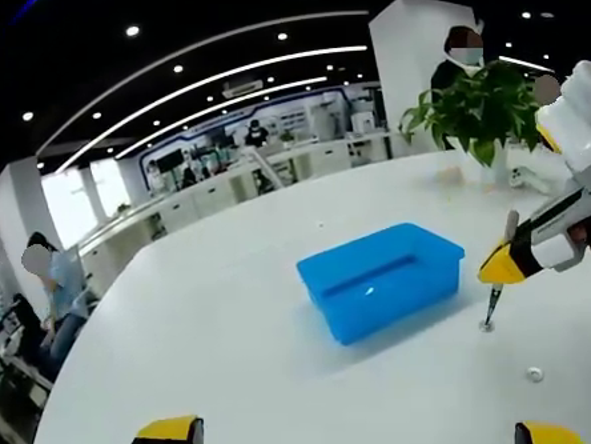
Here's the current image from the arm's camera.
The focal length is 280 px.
Question: Check if point 177,342 is closer to camera than point 586,368.
Answer: no

Question: Please determine how far apart point 392,342 and point 240,356 are. (Unit: cm)
Answer: 17.4 centimetres

Question: Compute the depth of point 461,154 in camera coordinates. (Unit: cm)
Answer: 65.7 centimetres

Question: Say which is nearer to the lens: point 240,356 or point 230,154.
Answer: point 240,356

Question: I'm trying to figure out how much farther back point 155,168 is than point 392,342. Any idea? (Unit: cm)
Answer: 485.8 centimetres

